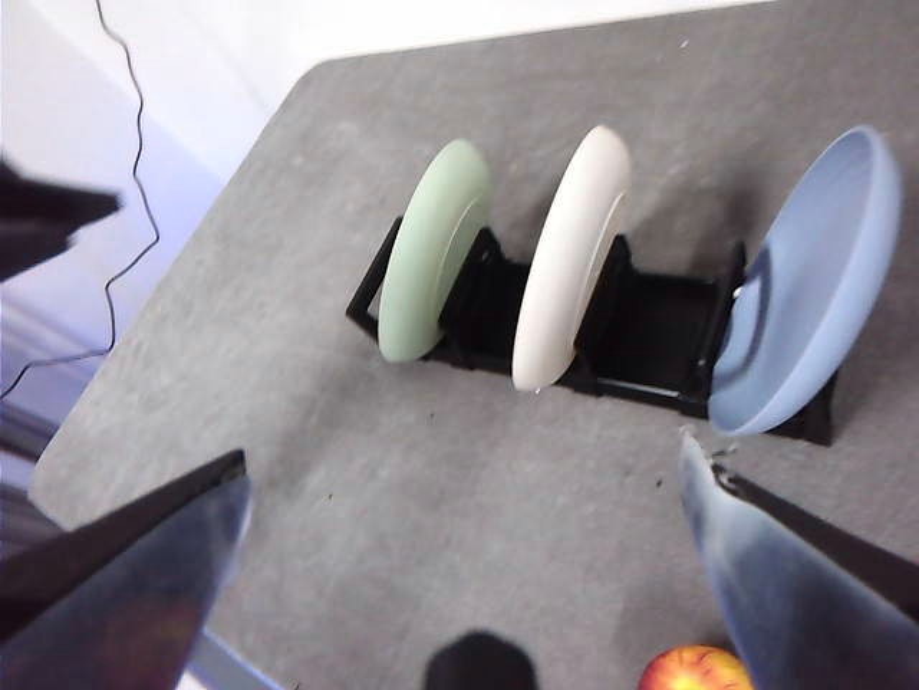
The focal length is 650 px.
1. sideways + vertical offset from gripper axis to the apple
Answer in cm. Format: JSON Positive means left and down.
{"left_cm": -12.2, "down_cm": 22.0}
2. Please estimate how far the pale green plate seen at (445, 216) lies ahead of the gripper tips along its pointing axis. Answer in cm. Format: JSON
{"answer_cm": 36.8}
3. The apple — how far ahead of the fingertips along the approach axis, in cm? Format: JSON
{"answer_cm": 15.0}
